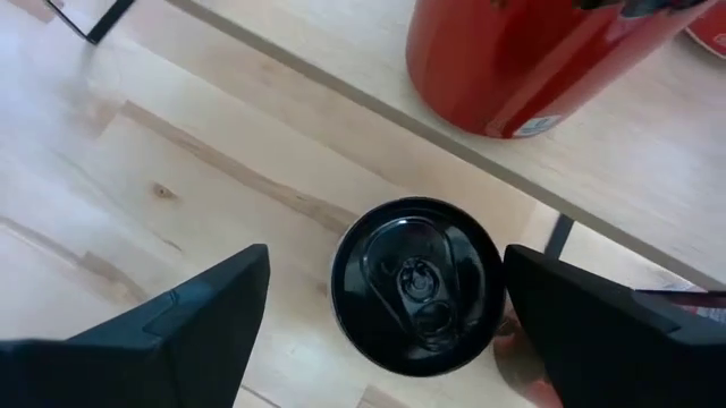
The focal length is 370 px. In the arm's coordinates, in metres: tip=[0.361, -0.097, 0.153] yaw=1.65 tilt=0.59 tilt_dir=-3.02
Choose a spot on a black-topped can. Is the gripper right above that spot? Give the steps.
Black-topped can: at (416, 285)
Where the gripper would land: (395, 264)
Error right in the picture ≈ 0.007 m
Error up in the picture ≈ -0.006 m
Picture right, in the arm's axes = (cos(yaw), sin(yaw)) = (cos(1.65), sin(1.65)) = (-0.079, 0.997)
Picture up, in the arm's axes = (-sin(yaw), cos(yaw)) = (-0.997, -0.079)
Move = error right × picture right + error up × picture up = 0.007 × (-0.079, 0.997) + (-0.006) × (-0.997, -0.079) = (0.005, 0.007) m
Goal = tip + move = (0.361, -0.097) + (0.005, 0.007) = (0.366, -0.090) m
Distance to move = √(0.005² + 0.007²) = 0.009 m
Lined up (within 0.02 m)? 0.009 < 0.02, so yes
